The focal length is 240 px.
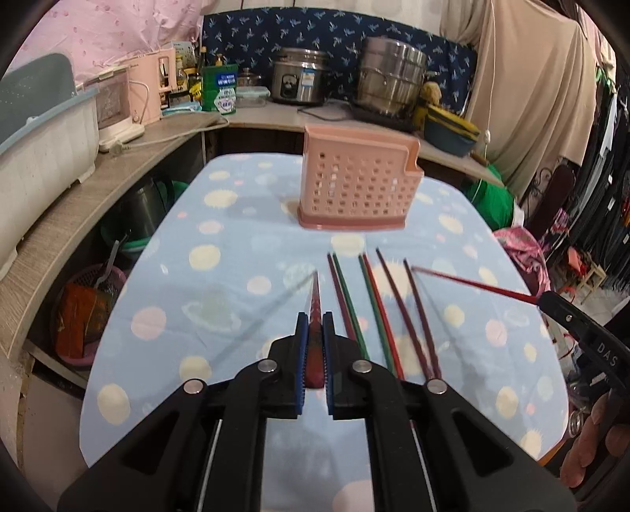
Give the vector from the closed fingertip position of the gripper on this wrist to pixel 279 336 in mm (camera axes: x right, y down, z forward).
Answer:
(-37, 50, 113)

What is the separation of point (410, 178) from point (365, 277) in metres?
0.166

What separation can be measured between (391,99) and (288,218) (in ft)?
2.398

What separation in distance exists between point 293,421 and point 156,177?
2.296 ft

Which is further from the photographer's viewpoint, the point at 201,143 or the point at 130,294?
the point at 201,143

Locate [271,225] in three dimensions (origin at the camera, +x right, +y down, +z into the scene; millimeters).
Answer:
(-67, -47, 367)

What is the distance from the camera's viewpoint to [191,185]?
1.420 feet

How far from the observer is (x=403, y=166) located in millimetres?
314

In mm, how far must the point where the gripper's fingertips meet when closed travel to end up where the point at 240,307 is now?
157

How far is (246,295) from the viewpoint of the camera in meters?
0.273

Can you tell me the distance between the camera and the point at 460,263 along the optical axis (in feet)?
1.182

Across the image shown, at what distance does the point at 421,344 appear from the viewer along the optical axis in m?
0.251

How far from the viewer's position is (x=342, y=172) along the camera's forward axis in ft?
1.016

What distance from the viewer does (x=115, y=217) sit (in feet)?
1.627

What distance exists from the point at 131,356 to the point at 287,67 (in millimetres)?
1023

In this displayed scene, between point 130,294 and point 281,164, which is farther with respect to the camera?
point 281,164

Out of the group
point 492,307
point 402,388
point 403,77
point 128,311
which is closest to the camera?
point 402,388

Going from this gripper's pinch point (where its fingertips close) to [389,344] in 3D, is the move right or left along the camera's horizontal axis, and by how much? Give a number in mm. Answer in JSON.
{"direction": "right", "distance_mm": 83}

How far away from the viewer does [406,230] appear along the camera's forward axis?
1.316ft

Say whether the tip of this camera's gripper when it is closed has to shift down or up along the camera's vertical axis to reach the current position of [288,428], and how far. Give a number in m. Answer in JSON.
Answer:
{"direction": "down", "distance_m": 0.120}

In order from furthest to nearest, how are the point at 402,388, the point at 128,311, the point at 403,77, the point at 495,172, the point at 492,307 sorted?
the point at 495,172, the point at 403,77, the point at 492,307, the point at 128,311, the point at 402,388

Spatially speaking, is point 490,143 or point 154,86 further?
point 490,143

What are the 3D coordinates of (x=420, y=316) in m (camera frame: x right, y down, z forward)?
(0.134, 0.077, 0.280)

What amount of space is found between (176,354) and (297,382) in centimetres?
20.4

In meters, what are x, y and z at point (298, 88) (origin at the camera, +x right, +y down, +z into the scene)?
(-0.067, -0.669, 0.800)

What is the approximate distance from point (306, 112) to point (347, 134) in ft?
1.814

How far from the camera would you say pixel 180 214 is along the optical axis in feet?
1.186
